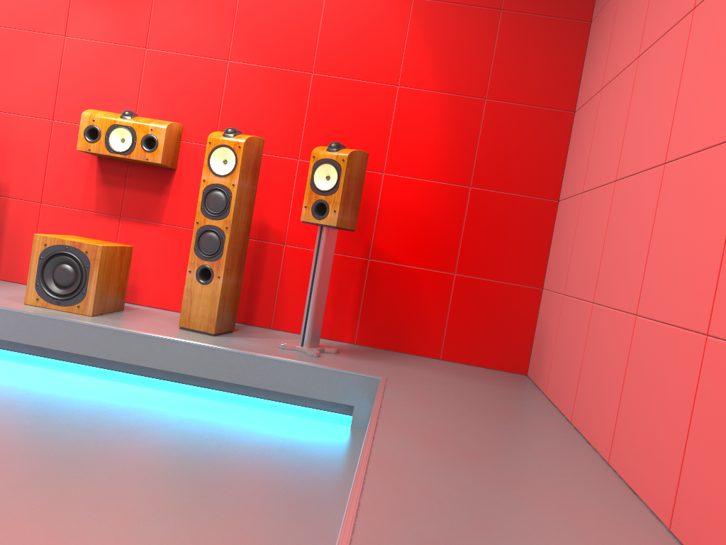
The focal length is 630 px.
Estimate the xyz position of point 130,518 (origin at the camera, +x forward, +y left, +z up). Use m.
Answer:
(1.70, 0.63, -0.66)

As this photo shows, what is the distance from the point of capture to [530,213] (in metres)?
3.54

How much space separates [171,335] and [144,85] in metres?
1.60

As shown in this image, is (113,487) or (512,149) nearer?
(113,487)

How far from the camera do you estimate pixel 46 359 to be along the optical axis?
3.15m

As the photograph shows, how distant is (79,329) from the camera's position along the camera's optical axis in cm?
295

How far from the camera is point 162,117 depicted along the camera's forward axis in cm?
370

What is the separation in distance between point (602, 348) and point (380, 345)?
1.52m

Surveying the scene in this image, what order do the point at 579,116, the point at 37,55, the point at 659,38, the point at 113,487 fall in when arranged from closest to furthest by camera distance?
1. the point at 113,487
2. the point at 659,38
3. the point at 579,116
4. the point at 37,55

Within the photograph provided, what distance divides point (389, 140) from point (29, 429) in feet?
7.61

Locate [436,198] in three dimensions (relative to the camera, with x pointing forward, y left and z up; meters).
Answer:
(3.58, -0.42, 0.42)

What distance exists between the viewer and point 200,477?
204 cm

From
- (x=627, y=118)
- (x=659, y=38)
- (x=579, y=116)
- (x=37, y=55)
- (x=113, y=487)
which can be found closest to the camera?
(x=113, y=487)

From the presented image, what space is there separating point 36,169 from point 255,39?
60.2 inches

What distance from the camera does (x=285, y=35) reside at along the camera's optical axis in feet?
11.9

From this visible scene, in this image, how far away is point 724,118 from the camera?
5.46ft

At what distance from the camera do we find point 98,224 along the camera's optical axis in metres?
3.75

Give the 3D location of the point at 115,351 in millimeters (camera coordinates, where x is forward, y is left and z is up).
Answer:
(2942, 1160, -370)

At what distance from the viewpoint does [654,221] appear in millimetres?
2035

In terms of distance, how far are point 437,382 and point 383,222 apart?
1069 millimetres

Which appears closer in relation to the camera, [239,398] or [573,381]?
[573,381]

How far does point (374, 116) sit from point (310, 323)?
50.1 inches

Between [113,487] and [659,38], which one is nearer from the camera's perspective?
[113,487]
